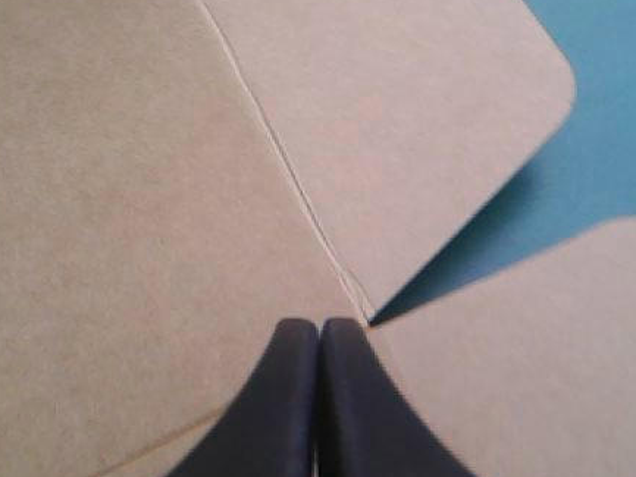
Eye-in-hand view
### Out of the spot at pixel x=212, y=461 and the spot at pixel x=204, y=232, which is closer in?
the spot at pixel x=212, y=461

### Out of the spot at pixel x=542, y=392 and the spot at pixel x=459, y=47, which is closer in?
the spot at pixel x=542, y=392

### Out of the box seen at x=18, y=229 and the spot at pixel x=500, y=473, which is closer in?
the spot at pixel x=500, y=473

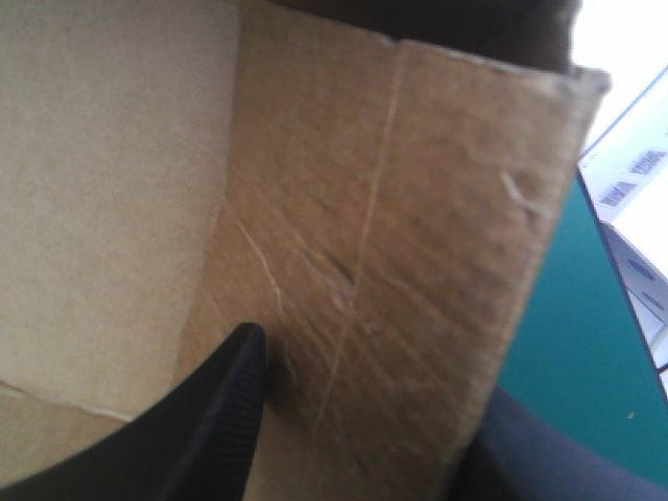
### Out of the spot at pixel x=283, y=325 and the spot at pixel x=231, y=437, which is closer in?
the spot at pixel x=231, y=437

